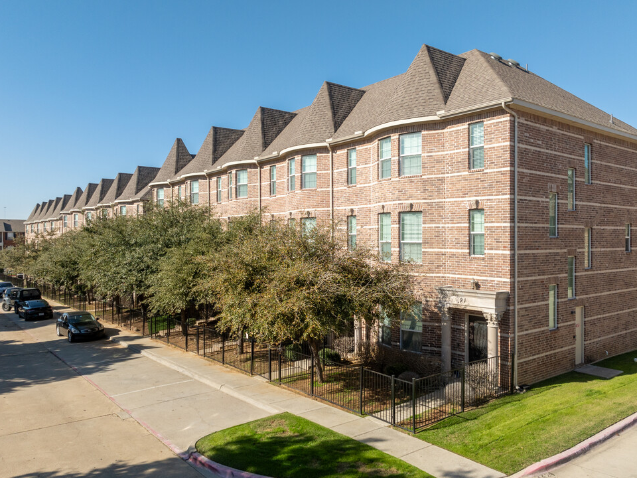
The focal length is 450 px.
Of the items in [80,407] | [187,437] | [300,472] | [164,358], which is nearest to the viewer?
[300,472]

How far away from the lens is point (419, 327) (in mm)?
16458

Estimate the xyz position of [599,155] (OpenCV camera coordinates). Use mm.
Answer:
(11346, -3389, 18087)

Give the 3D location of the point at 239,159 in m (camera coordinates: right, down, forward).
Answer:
(-4.85, -4.89, 27.67)

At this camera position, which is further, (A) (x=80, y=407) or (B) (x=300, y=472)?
(A) (x=80, y=407)

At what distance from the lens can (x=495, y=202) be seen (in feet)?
47.9

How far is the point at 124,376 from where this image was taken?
676 inches

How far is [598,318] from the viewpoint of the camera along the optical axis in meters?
17.9

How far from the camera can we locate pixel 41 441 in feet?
36.5

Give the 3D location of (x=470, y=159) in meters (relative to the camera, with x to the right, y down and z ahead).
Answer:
(5.22, -2.72, 15.42)

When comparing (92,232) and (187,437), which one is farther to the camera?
(92,232)

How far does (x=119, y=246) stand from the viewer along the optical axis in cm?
2362

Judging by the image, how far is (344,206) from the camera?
20769 mm

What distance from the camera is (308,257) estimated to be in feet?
46.3

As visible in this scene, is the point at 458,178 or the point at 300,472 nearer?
the point at 300,472

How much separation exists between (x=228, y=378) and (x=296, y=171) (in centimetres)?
1080

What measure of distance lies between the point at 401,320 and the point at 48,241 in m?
45.2

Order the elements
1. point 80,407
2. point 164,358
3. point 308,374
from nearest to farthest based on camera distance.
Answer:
point 80,407 → point 308,374 → point 164,358

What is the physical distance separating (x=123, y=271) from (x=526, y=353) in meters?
18.3

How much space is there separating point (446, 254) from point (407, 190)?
281cm

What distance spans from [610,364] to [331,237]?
12.0 meters

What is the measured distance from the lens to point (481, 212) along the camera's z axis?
15.2 metres

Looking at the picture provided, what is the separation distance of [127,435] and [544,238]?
558 inches
